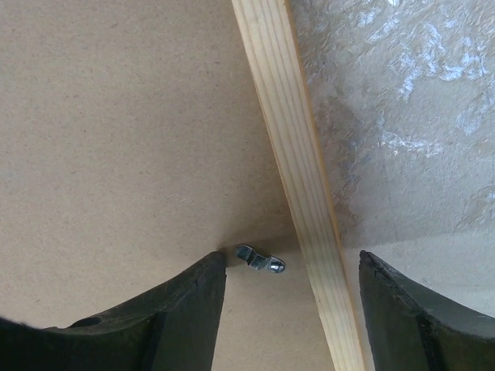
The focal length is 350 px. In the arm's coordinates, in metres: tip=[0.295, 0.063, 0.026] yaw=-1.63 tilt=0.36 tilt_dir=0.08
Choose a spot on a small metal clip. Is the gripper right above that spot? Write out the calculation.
Small metal clip: pixel (261, 262)
Going straight down, the gripper lands at: (294, 245)
Error right in the picture ≈ -0.015 m
Error up in the picture ≈ -0.007 m
Picture right, in the arm's axes = (cos(yaw), sin(yaw)) = (cos(-1.63), sin(-1.63)) = (-0.059, -0.998)
Picture up, in the arm's axes = (-sin(yaw), cos(yaw)) = (0.998, -0.059)
Move = error right × picture right + error up × picture up = -0.015 × (-0.059, -0.998) + (-0.007) × (0.998, -0.059) = (-0.006, 0.015) m
New position = tip + move = (0.295, 0.063) + (-0.006, 0.015) = (0.289, 0.078) m
Length of the move = √((-0.006)² + 0.015²) = 0.016 m
Lined up (within 0.02 m)? 0.016 < 0.02, so yes
